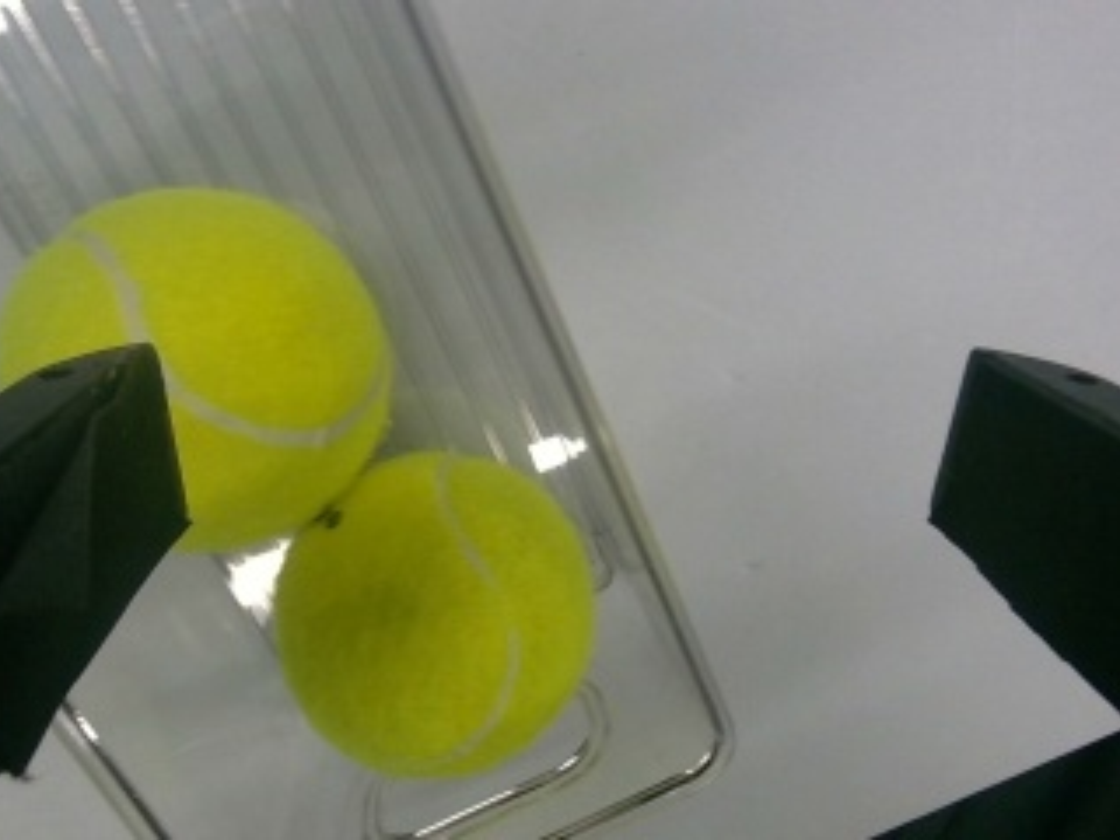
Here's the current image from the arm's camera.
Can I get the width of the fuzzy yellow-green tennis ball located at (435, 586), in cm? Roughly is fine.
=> Approx. 6 centimetres
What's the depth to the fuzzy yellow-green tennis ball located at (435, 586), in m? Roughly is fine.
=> Approx. 0.14 metres
